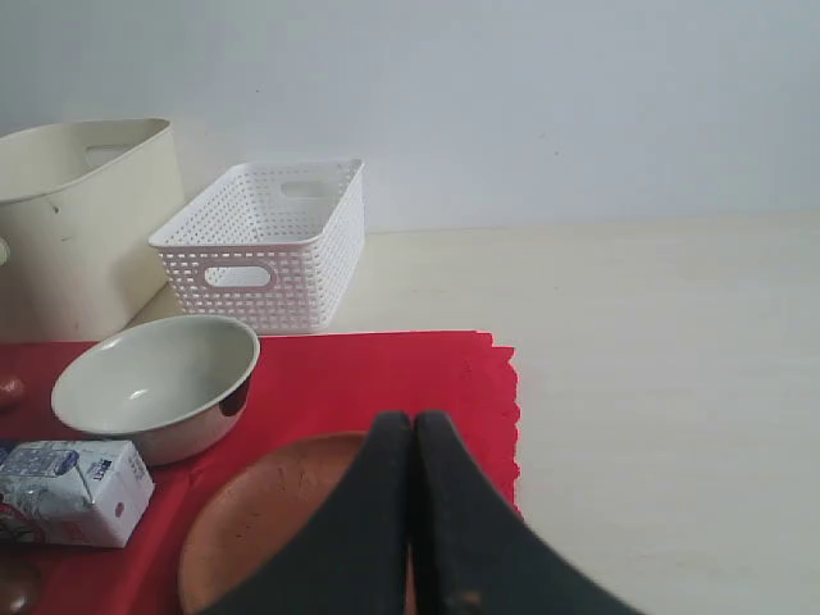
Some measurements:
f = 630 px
Does a leftward nudge carry the white basket at (263, 250) toward the centre or away from the centre of the image? away from the centre
If this photo were printed as a transparency, would the bowl at (163, 387) appear on the right or left when viewed face-up? left
The bowl at (163, 387) lands on which side, left or right, if the image is flipped top-to-bottom? left
